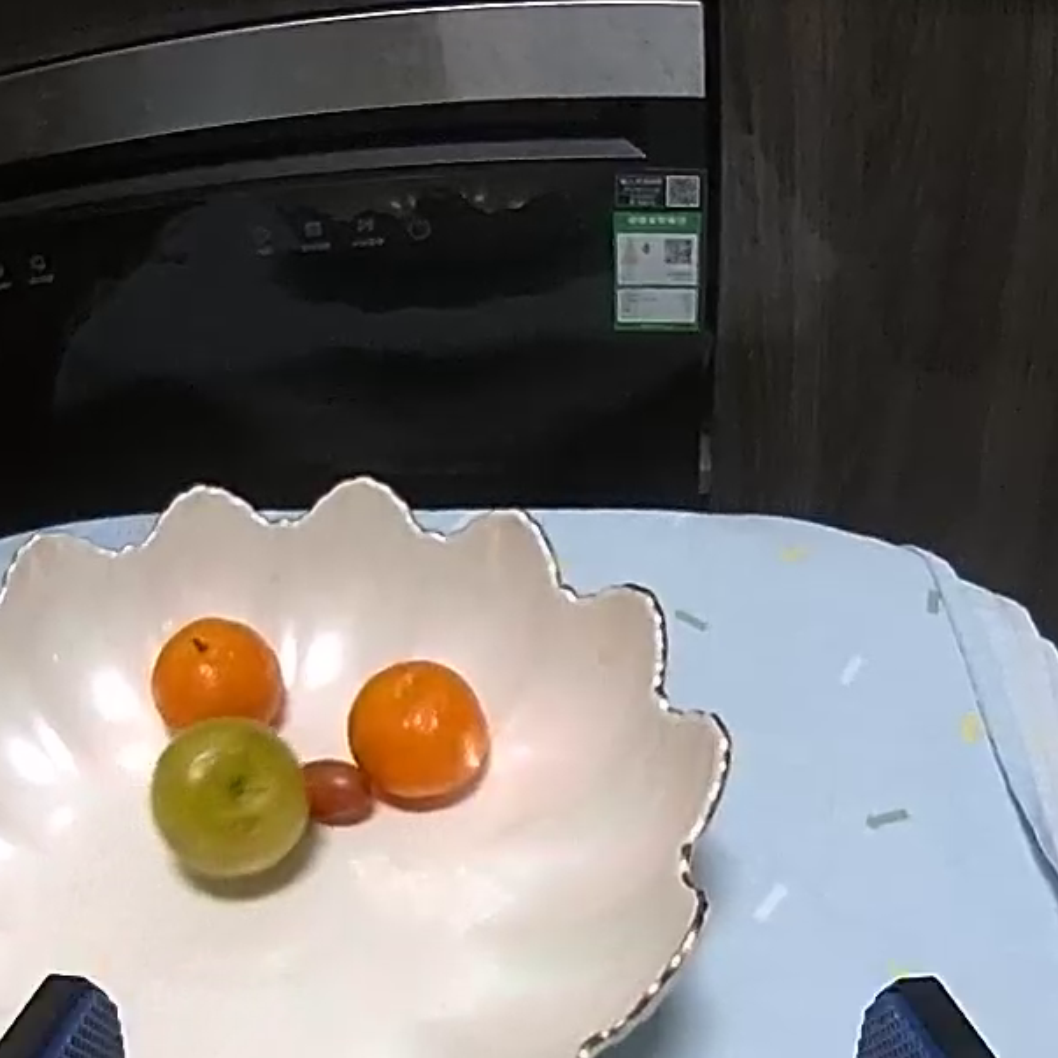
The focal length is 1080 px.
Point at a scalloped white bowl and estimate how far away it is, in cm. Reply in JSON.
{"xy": [371, 1029], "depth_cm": 28.3}
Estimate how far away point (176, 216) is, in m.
0.51
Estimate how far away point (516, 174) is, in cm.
48.8
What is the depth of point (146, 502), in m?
0.63
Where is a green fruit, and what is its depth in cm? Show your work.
Position in the image: (225, 785)
Edge pixels: (216, 718), (240, 877)
Apparent size = sqrt((240 - 216)^2 + (877 - 718)^2) = 161 px
Actual size: about 4.7 cm
Depth = focal length * actual size / apparent size = 1080 * 4.7 / 161 = 31.5 cm
